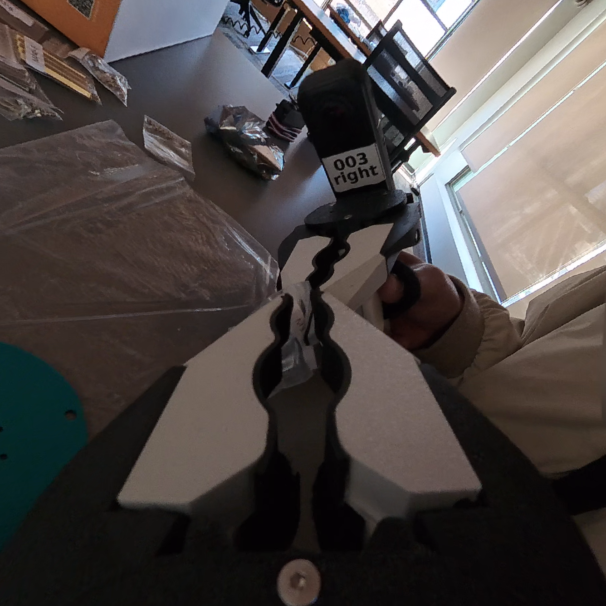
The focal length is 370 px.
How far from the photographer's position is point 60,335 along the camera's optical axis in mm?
161

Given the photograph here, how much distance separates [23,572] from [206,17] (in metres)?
0.61

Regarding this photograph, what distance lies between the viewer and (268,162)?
14.72 inches

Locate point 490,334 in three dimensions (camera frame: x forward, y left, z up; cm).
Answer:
(32.5, -16.9, -3.0)

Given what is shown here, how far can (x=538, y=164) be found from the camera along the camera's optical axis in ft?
11.27

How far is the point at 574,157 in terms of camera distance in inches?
121.62

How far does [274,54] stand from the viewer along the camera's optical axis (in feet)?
7.81

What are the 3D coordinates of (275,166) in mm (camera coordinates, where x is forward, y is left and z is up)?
(378, 27, 134)

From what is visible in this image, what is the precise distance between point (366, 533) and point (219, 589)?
0.17 m

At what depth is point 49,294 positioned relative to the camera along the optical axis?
0.17 metres

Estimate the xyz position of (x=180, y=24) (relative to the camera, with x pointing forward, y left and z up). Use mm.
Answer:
(427, 133, 302)

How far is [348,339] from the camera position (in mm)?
105

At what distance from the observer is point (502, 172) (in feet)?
12.74

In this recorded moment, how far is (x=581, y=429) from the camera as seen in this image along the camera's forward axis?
0.23 m

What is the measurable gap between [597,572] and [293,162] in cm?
48.4

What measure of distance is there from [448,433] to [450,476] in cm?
1.1

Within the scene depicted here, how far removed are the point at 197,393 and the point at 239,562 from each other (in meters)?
0.04
